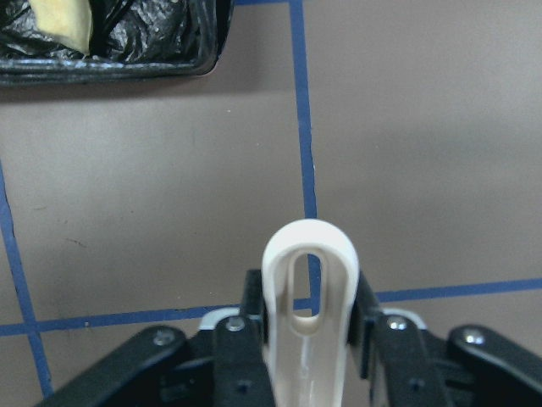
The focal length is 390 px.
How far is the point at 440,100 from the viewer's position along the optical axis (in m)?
0.308

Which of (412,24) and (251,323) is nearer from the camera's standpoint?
(251,323)

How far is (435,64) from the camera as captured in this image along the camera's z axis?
0.304 metres

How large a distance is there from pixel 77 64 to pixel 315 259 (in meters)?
0.228

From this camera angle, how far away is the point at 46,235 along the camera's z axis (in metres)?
0.313

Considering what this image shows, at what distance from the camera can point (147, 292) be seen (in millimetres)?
323

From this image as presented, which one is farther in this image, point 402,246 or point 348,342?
point 402,246

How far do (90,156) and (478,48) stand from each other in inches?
12.30

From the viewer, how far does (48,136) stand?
0.301 meters

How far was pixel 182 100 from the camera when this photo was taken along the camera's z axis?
299 mm

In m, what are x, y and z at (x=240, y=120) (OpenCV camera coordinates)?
(-0.026, -0.063, 0.302)

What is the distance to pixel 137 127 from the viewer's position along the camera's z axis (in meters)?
0.302

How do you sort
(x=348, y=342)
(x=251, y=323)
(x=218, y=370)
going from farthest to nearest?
1. (x=348, y=342)
2. (x=251, y=323)
3. (x=218, y=370)

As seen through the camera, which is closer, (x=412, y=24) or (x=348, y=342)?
(x=348, y=342)

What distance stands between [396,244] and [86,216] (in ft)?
0.828

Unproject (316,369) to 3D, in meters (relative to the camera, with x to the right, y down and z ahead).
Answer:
(0.017, 0.067, 0.156)

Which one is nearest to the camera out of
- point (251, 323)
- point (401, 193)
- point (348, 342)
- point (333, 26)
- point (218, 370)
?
point (218, 370)

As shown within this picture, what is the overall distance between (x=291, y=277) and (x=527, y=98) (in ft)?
0.912

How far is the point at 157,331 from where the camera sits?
103mm

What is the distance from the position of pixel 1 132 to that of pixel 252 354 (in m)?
0.303

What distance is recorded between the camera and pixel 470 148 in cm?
31.5

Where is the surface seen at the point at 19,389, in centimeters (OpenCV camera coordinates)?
(-21.9, 16.1, 33.3)

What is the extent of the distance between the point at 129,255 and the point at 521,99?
337 millimetres
